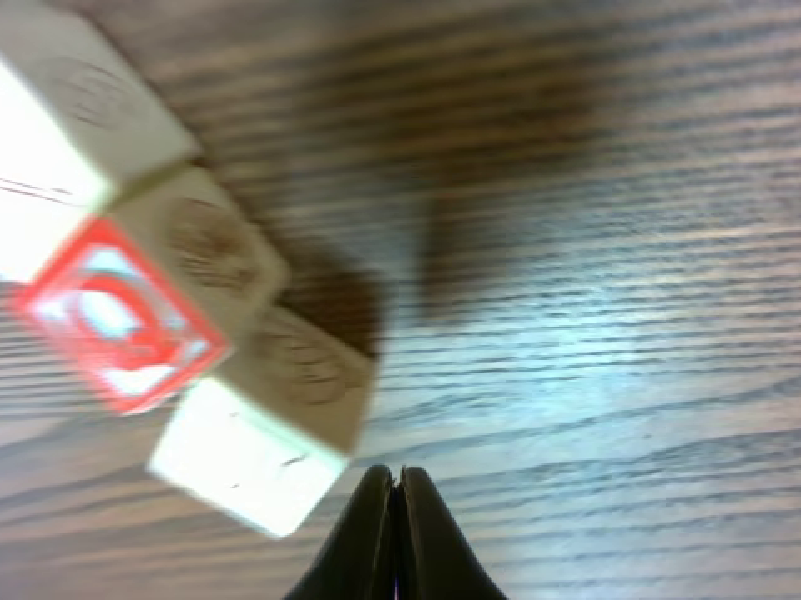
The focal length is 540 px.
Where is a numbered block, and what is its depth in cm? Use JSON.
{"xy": [259, 440], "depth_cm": 9.6}
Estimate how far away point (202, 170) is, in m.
0.107
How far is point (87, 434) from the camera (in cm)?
15.0
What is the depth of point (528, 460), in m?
0.129
